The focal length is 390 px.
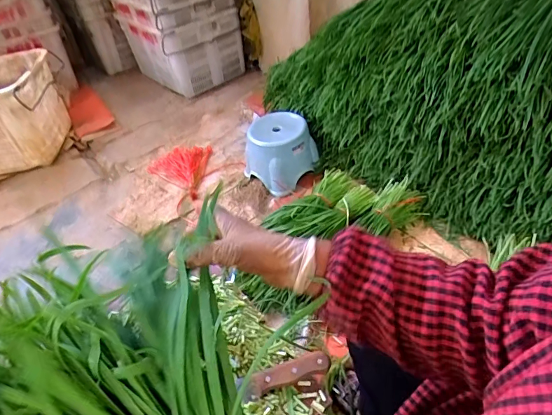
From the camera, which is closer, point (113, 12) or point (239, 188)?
point (239, 188)

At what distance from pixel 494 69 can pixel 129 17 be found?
1408 millimetres

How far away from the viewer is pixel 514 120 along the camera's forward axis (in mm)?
856

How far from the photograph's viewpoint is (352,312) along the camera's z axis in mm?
356

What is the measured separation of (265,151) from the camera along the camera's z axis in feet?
3.994

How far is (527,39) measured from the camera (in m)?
0.816

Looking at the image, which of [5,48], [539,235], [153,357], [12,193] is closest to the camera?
[153,357]

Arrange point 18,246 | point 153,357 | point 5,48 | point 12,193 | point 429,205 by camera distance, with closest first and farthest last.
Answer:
point 153,357 → point 429,205 → point 18,246 → point 12,193 → point 5,48

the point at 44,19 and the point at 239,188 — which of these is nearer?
the point at 239,188

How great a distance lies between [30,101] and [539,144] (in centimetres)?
155.0

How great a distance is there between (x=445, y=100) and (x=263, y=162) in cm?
56.2

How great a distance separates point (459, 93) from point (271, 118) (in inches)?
22.19

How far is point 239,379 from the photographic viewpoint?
0.568 m

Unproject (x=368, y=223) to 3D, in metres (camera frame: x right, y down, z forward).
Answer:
(0.257, 0.044, 1.084)

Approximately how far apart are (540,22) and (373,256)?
773 mm

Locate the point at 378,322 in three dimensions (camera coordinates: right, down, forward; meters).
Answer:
(0.094, 0.105, 0.358)

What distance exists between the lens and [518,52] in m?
0.821

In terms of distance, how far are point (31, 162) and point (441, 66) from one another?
1389mm

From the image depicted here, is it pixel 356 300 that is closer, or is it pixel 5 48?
pixel 356 300

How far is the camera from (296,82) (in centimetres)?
127.1

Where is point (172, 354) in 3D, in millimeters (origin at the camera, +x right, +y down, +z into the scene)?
(-90, 127, 341)

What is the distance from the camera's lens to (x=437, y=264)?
0.360 meters

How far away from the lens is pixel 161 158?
1.450m
